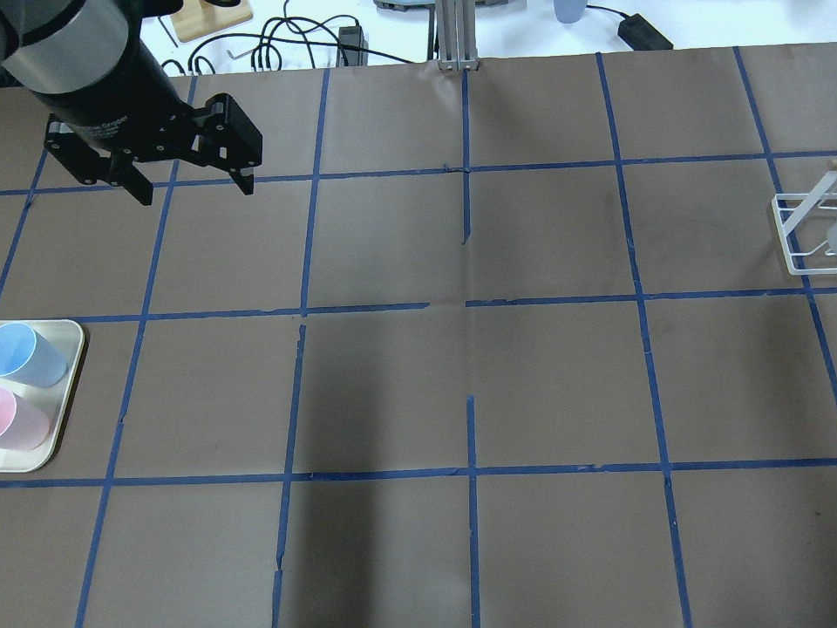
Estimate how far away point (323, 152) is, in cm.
100.8
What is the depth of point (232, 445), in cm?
81.8
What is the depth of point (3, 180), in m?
1.034
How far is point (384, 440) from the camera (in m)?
0.806
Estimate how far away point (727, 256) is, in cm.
89.6
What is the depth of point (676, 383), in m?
0.824
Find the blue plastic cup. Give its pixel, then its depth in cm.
(13, 351), 84.9 cm
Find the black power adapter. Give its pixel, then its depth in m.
(638, 34), 1.155 m
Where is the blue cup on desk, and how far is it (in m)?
(568, 11), 1.186 m
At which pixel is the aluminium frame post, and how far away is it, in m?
(456, 19), 0.970 m
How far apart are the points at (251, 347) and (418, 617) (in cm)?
42.8
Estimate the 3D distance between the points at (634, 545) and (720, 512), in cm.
11.4
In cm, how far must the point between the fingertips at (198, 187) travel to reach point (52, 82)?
18.6
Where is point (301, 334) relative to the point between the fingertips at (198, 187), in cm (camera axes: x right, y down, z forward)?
0.8, 14.2, 33.2
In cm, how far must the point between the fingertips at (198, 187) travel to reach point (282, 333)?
36.2
